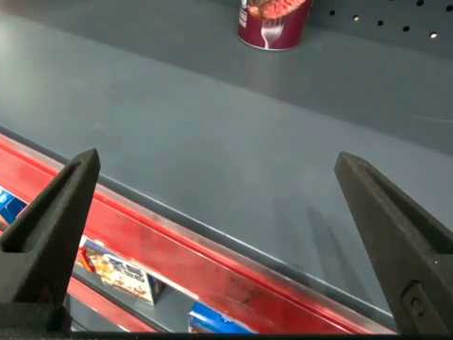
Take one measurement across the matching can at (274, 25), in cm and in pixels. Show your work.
Physical span ≈ 7.1 cm
Edge pixels: (239, 25), (304, 25)
Apparent span = 304 − 239 = 65 px
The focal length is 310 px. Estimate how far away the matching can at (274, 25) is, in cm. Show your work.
Distance = focal length × physical span ÷ apparent span = 310 × 7.1 ÷ 65 = 33.9 cm
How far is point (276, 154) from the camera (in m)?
0.231
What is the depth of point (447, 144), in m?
0.246
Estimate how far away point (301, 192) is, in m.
0.207
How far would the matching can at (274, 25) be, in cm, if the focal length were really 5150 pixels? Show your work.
Distance = focal length × physical span ÷ apparent span = 5150 × 7.1 ÷ 65 = 562.5 cm
